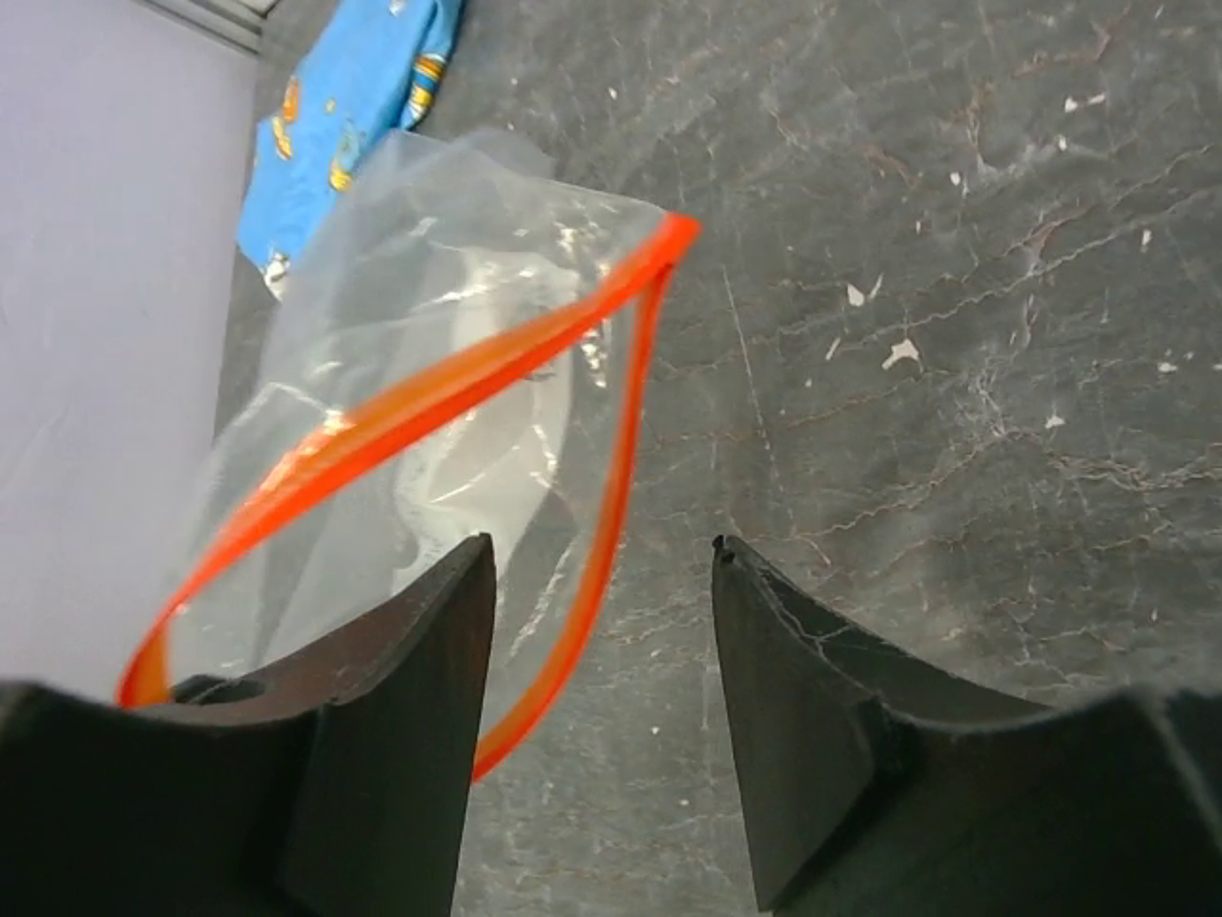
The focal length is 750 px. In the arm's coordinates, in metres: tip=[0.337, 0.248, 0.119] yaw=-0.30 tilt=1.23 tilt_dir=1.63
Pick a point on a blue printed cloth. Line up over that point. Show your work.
Blue printed cloth: pixel (367, 81)
Spot straight below the gripper: (850, 563)
Error right in the image: about -0.276 m
Error up in the image: about 0.298 m
Image right, in the arm's axes = (cos(yaw), sin(yaw)) = (cos(-0.30), sin(-0.30)) = (0.955, -0.296)
Image up, in the arm's axes = (-sin(yaw), cos(yaw)) = (0.296, 0.955)
Move = error right * image right + error up * image up = -0.276 * (0.955, -0.296) + 0.298 * (0.296, 0.955) = (-0.175, 0.366) m
New position = tip + move = (0.337, 0.248) + (-0.175, 0.366) = (0.162, 0.614) m
Distance to move = sqrt((-0.175)^2 + 0.366^2) = 0.406 m
Lined up already (within 0.02 m)? 0.406 >= 0.02, so no
